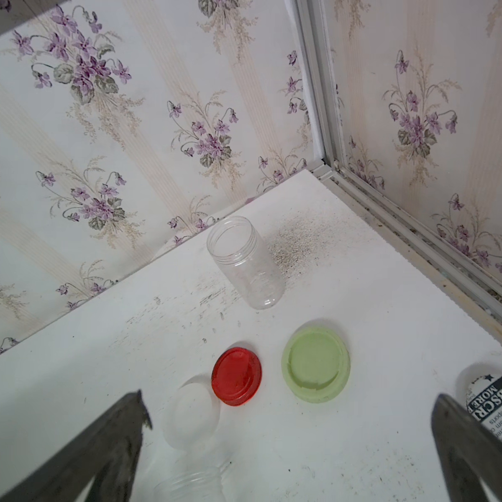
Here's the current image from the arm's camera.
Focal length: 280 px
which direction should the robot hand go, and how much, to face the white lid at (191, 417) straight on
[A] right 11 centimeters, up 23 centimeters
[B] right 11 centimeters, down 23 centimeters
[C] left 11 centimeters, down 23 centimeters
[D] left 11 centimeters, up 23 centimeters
C
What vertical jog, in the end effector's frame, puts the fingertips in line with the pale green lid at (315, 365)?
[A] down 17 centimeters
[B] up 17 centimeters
A
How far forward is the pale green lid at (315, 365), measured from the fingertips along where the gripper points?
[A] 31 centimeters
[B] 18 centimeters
B
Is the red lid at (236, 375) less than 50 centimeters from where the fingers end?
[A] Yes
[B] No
A
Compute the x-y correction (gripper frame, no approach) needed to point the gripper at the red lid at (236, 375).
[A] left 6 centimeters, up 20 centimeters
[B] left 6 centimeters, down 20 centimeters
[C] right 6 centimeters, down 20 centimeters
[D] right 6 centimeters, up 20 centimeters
B
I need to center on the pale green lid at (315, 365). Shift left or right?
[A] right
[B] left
A
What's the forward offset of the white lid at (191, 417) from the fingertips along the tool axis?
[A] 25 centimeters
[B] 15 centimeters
B
